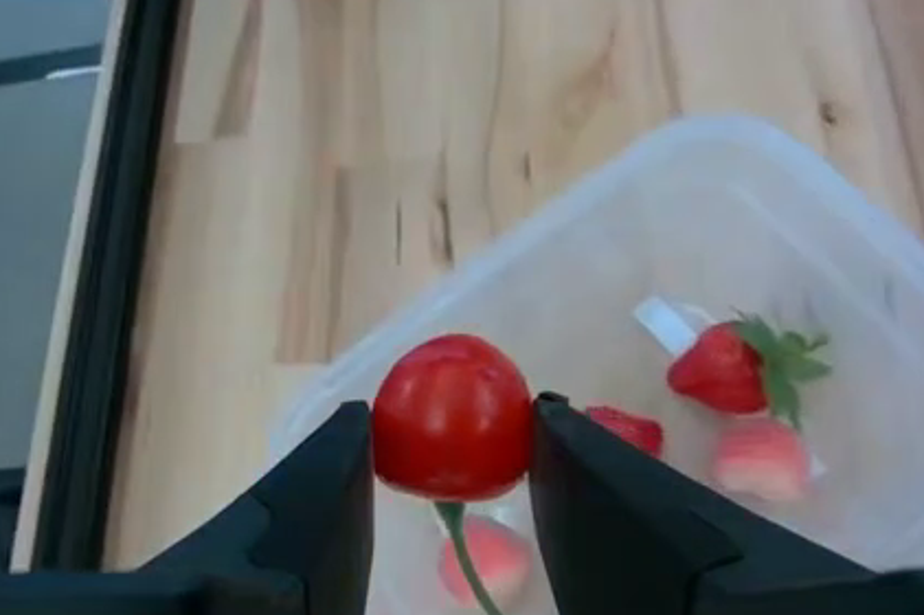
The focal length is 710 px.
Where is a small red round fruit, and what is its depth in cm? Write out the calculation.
Pixel: (451, 414)
Endpoints: (452, 334), (452, 499)
Span in the image = 499 - 334 = 165 px
Physical span ~ 2.4 cm
Distance from the camera = focal length * physical span / span in the image = 710 * 2.4 / 165 = 10.3 cm
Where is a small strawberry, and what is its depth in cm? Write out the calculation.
Pixel: (762, 455)
Endpoints: (756, 495), (771, 419)
Span in the image = sqrt((771 - 756)**2 + (495 - 419)**2) = 77 px
Physical span ~ 2.4 cm
Distance from the camera = focal length * physical span / span in the image = 710 * 2.4 / 77 = 22.1 cm
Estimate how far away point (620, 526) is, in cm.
7.2
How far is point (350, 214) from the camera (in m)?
0.32
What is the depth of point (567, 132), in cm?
30.2
